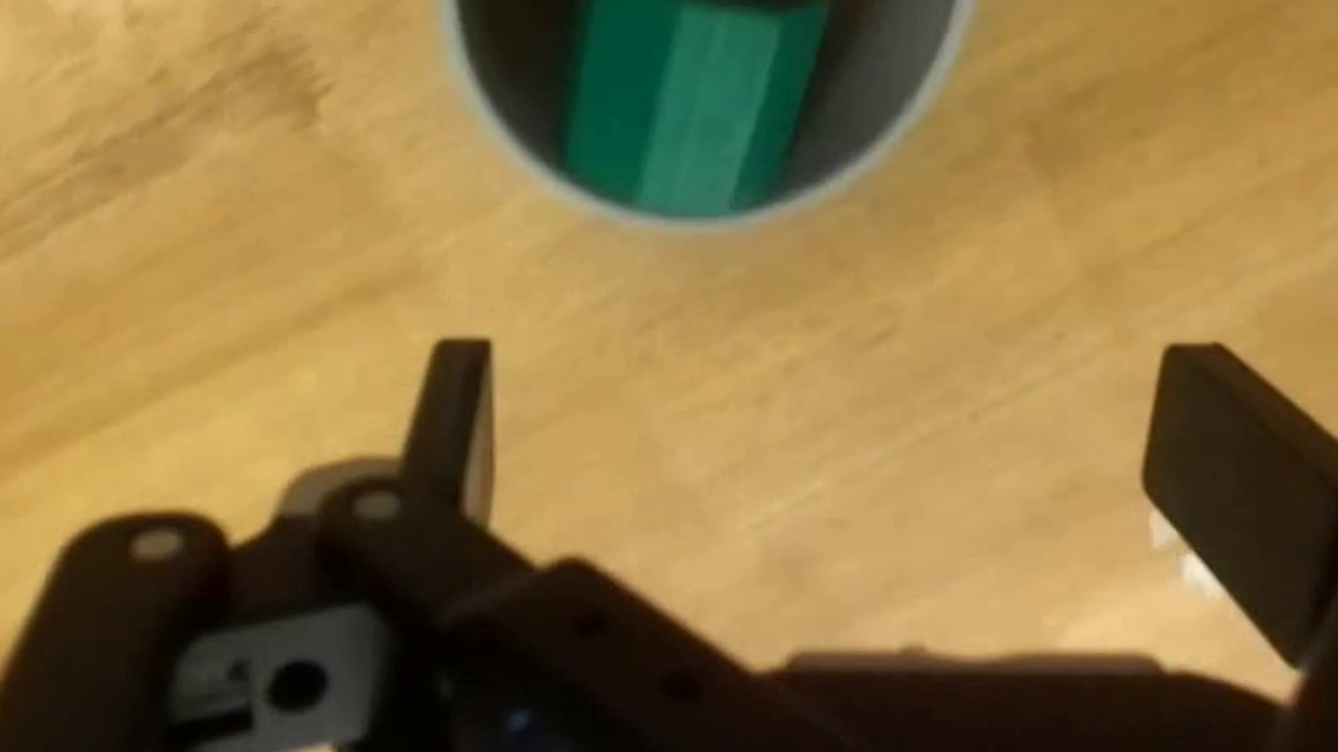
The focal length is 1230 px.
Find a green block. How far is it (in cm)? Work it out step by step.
Pixel: (699, 36)
Endpoints: (576, 65), (798, 110)
Size in pixels = √((798 − 576)² + (110 − 65)²) = 227 px
Actual size ≈ 3.8 cm
Distance from the camera = focal length × actual size ÷ size in pixels = 1230 × 3.8 ÷ 227 = 20.6 cm
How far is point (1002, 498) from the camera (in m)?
0.330
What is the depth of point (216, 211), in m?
0.263
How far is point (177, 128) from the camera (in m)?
0.254
